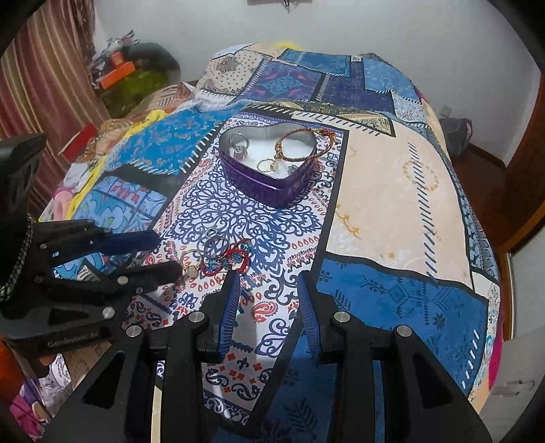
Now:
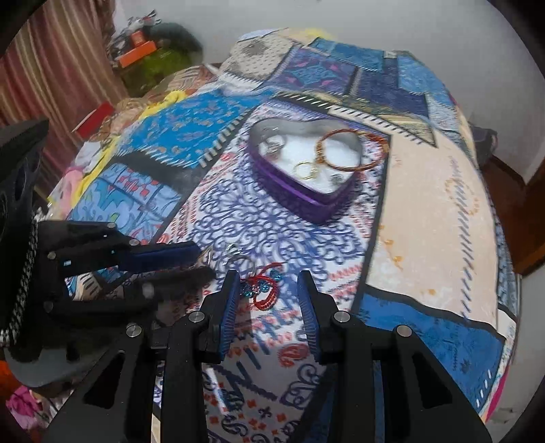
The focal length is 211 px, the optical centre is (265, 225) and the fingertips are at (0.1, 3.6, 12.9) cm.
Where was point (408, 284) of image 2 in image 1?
[366, 249]
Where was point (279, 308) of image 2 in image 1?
[250, 273]
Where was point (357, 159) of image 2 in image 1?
[310, 152]
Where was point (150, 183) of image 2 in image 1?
[139, 190]
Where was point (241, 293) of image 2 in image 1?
[219, 266]
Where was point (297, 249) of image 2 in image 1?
[262, 228]
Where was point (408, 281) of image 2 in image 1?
[367, 247]
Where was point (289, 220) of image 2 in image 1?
[256, 207]
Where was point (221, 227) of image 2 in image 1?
[200, 216]
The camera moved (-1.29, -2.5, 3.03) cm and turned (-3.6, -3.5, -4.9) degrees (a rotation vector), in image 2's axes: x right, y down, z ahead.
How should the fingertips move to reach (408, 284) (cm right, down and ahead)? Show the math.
Match in image 1: (366, 249)
Lens distortion: too large to triangulate
Depth by eye ≈ 12.1 cm
Right of the camera ≈ 10.2 cm
Down from the camera ≈ 4.2 cm
Offset = (right, down, depth) - fingertips = (10.2, 4.2, 12.1) - (0.1, 3.6, 12.9) = (10.1, 0.6, -0.8) cm
Between the fingers? no
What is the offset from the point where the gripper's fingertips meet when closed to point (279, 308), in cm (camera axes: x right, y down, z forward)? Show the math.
Match in image 1: (250, 273)
Lens distortion: small
Without the rotation = (250, 273) rotated by (3.6, 3.5, 4.9) degrees = (260, 258)
Parallax in y = 258 - 308 = -50 px
Pixels from centre = 258 - 225 = 33 px
Depth = (focal length × move down - pixels from centre × move ahead) / parallax = (211 × (-2.5) - 33 × 3.03) / (-50) = (-527.5 - 99.99) / (-50) = -627.49 / (-50) = 12.5 cm
Right of the camera ≈ 0.9 cm
Down from the camera ≈ 5.2 cm
Offset = (right, down, depth) - fingertips = (0.9, 5.2, 12.5) - (0.1, 3.6, 12.9) = (0.8, 1.6, -0.4) cm
Between the fingers? maybe
